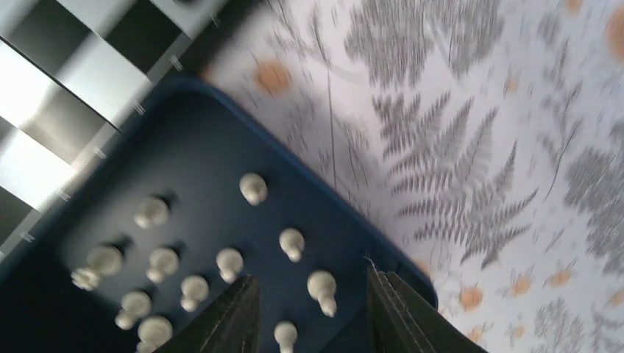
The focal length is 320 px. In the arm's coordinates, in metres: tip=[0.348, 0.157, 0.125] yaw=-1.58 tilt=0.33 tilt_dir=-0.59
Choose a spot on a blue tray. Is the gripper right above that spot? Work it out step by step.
Blue tray: at (202, 132)
Going straight down, the gripper lands at: (289, 203)
Error right in the picture ≈ -0.051 m
Error up in the picture ≈ 0.047 m
Picture right, in the arm's axes = (cos(yaw), sin(yaw)) = (cos(-1.58), sin(-1.58)) = (-0.009, -1.000)
Picture up, in the arm's axes = (-sin(yaw), cos(yaw)) = (1.000, -0.009)
Move = error right * picture right + error up * picture up = -0.051 * (-0.009, -1.000) + 0.047 * (1.000, -0.009) = (0.047, 0.051) m
Target = tip + move = (0.348, 0.157) + (0.047, 0.051) = (0.395, 0.208) m
Length of the move = sqrt(0.047^2 + 0.051^2) = 0.069 m
Lined up (within 0.02 m)? 0.069 >= 0.02, so no
